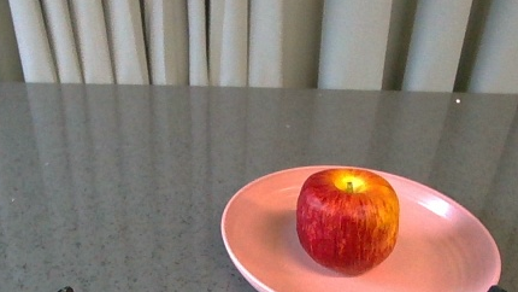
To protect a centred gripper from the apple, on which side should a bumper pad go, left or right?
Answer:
Right
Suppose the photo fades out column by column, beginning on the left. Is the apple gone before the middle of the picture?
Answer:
No
